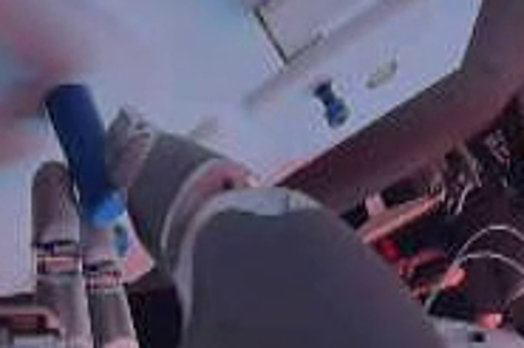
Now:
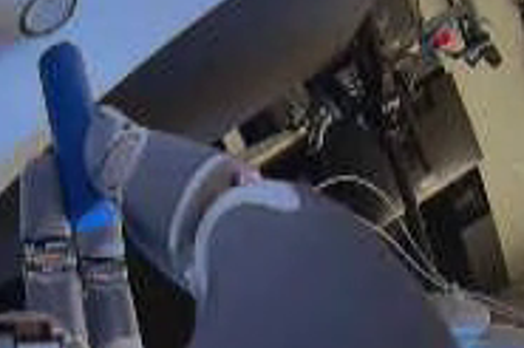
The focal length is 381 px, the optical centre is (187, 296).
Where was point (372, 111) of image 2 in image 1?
[517, 175]
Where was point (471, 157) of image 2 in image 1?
out of view
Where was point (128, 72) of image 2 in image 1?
[376, 118]
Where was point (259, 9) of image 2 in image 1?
[452, 86]
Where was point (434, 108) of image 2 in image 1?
out of view
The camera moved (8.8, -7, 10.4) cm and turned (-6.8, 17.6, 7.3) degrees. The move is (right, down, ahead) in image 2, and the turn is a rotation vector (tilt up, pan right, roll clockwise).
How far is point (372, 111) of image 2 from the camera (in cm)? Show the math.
In image 1: (517, 175)
Lens distortion: too large to triangulate
Depth by eye ≈ 57.1 cm
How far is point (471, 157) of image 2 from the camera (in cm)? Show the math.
In image 1: out of view, so can't triangulate
Depth by eye ≈ 114.8 cm
